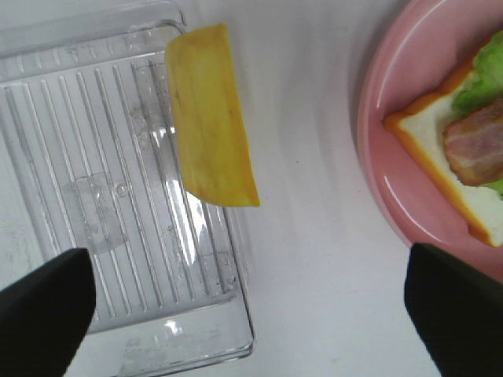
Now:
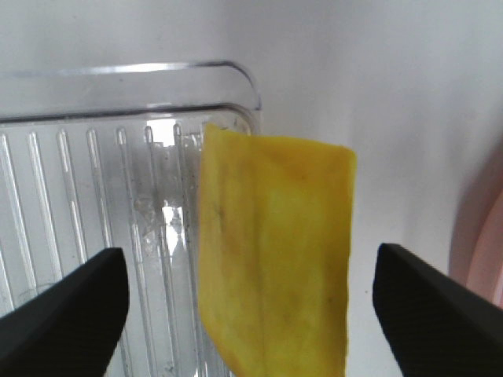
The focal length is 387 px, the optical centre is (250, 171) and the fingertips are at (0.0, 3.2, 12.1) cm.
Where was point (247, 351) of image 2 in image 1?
[204, 175]
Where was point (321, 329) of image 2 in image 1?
[230, 132]
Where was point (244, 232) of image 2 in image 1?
[188, 97]
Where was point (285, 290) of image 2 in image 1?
[211, 118]
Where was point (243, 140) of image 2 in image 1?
[176, 39]
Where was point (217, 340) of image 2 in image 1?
[191, 184]
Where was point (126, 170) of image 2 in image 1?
[122, 92]
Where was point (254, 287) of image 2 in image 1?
[198, 128]
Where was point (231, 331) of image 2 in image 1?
[195, 169]
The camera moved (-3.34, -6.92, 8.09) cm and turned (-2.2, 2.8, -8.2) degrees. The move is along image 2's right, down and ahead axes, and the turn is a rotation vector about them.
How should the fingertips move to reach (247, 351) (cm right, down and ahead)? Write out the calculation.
In image 1: (204, 175)
Lens distortion: small
Without the rotation = (204, 175) rotated by (2.2, -2.8, 8.2) degrees = (186, 152)
Disparity in y = 152 − 351 = -199 px
Pixels from centre = 152 − 171 = -19 px
Depth = (focal length × move down − pixels from centre × move ahead) / disparity = (387 × (-6.92) − (-19) × 8.09) / (-199) = (-2678.04 − (-153.71)) / (-199) = -2524.33 / (-199) = 12.7 cm
Right of the camera = (x − centre x) × depth / focal length = (247 − 250) × 12.7 / 387 = -0.1 cm
Down from the camera = (y − centre y) × depth / focal length = (351 − 171) × 12.7 / 387 = 5.9 cm
Offset = (right, down, depth) − fingertips = (-0.1, 5.9, 12.7) − (0.0, 3.2, 12.1) = (-0.1, 2.7, 0.6) cm
If I closed now, would that point be between the fingertips? no
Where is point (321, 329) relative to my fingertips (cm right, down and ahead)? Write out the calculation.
In image 1: (230, 132)
Lens distortion: small
Without the rotation = (230, 132) rotated by (2.2, -2.8, 8.2) degrees = (218, 113)
Disparity in y = 113 − 329 = -216 px
Pixels from centre = 113 − 171 = -58 px
Depth = (focal length × move down − pixels from centre × move ahead) / disparity = (387 × (-6.92) − (-58) × 8.09) / (-216) = (-2678.04 − (-469.22)) / (-216) = -2208.82 / (-216) = 10.2 cm
Right of the camera = (x − centre x) × depth / focal length = (321 − 250) × 10.2 / 387 = 1.9 cm
Down from the camera = (y − centre y) × depth / focal length = (329 − 171) × 10.2 / 387 = 4.2 cm
Offset = (right, down, depth) − fingertips = (1.9, 4.2, 10.2) − (0.0, 3.2, 12.1) = (1.9, 1.0, -1.9) cm
If I closed now, would that point be between the fingertips? yes
